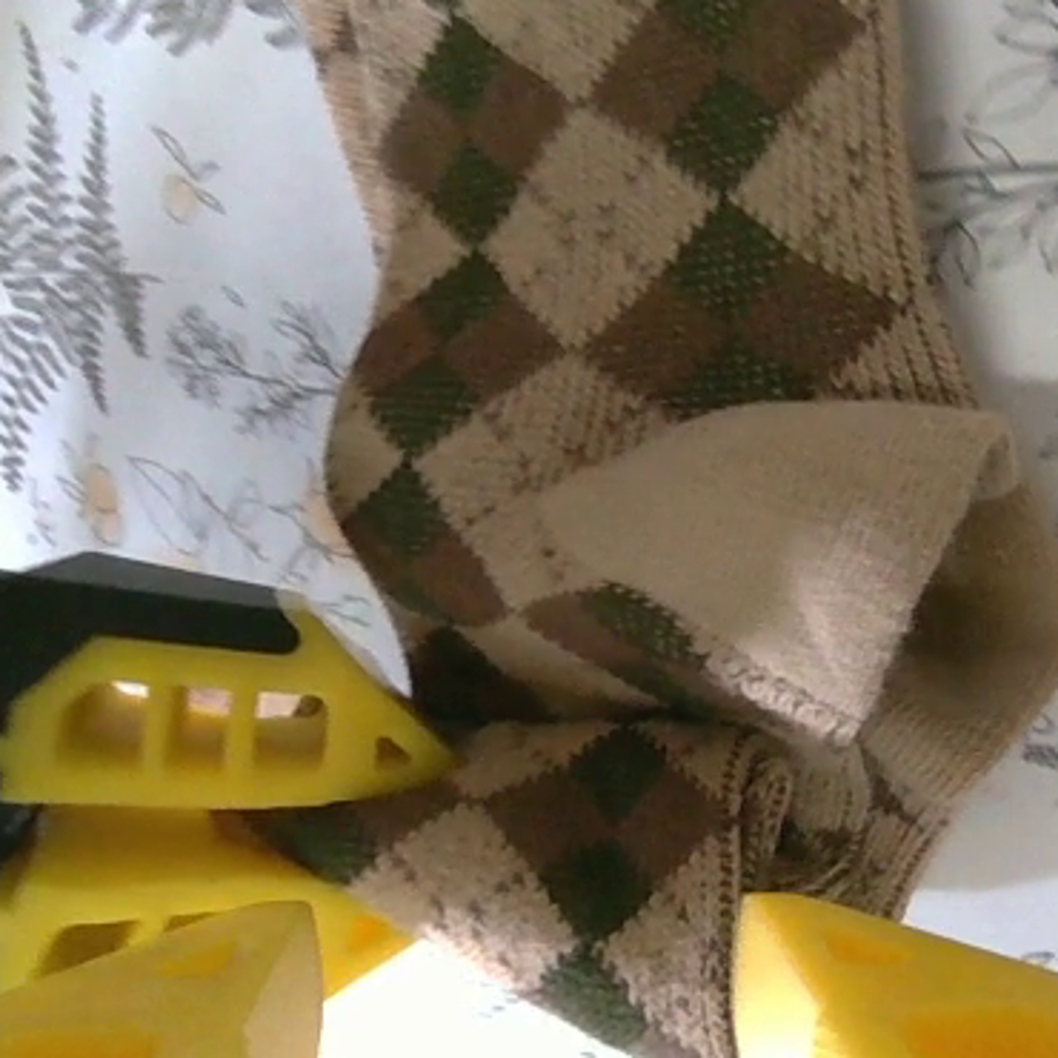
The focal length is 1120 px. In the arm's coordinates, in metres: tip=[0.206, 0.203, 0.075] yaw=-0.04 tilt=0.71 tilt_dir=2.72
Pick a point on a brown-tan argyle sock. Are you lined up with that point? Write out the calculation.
Brown-tan argyle sock: at (693, 524)
Going straight down, the gripper lands at: (760, 778)
Error right in the image ≈ -0.006 m
Error up in the image ≈ 0.029 m
Image right, in the arm's axes = (cos(yaw), sin(yaw)) = (cos(-0.04), sin(-0.04)) = (0.999, -0.040)
Image up, in the arm's axes = (-sin(yaw), cos(yaw)) = (0.040, 0.999)
Move = error right · image right + error up · image up = -0.006 · (0.999, -0.040) + 0.029 · (0.040, 0.999) = (-0.005, 0.029) m
Goal = tip + move = (0.206, 0.203) + (-0.005, 0.029) = (0.201, 0.232) m
Length of the move = √((-0.005)² + 0.029²) = 0.029 m
Lined up (within 0.02 m)? 0.029 ≥ 0.02, so no
